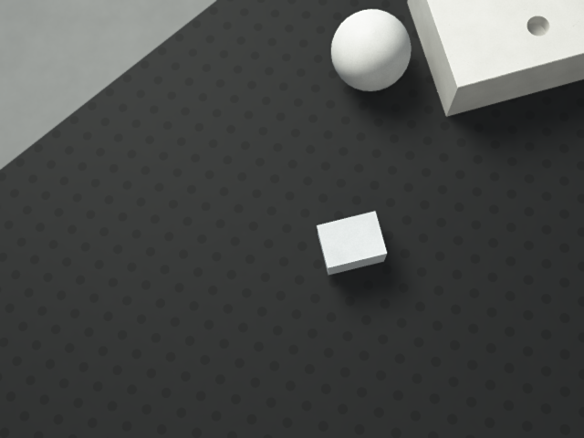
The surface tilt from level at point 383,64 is 49°.
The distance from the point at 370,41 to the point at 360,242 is 0.136 m.
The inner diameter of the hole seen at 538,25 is 0.015 m.
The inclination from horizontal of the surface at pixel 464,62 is 0°.
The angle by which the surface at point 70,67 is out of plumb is 90°.
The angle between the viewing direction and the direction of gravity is 14°.
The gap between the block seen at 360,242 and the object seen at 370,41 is 0.091 m.
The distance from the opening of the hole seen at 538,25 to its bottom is 0.010 m.
